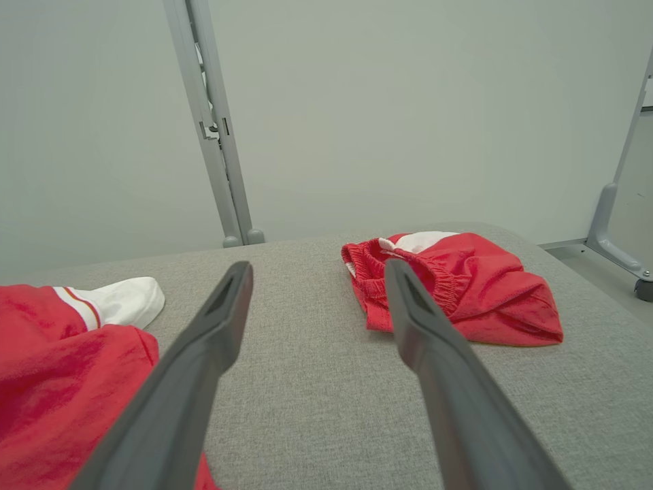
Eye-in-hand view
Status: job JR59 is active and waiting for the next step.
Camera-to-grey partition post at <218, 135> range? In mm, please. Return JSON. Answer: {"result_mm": 677}
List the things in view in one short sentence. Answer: Two gripper fingers, red and white fabric items, a grey textured surface and pale panels with grey metal frames are in view.
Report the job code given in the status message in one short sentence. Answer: The job code is JR59.
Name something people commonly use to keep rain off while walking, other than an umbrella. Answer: A raincoat
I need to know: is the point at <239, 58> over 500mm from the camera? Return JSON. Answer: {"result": true}
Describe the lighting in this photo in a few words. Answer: Soft, even indoor lighting
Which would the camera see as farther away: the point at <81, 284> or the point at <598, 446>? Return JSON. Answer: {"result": "point at <81, 284>"}
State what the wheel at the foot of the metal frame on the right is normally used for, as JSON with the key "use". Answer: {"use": "rolling the frame across the floor"}
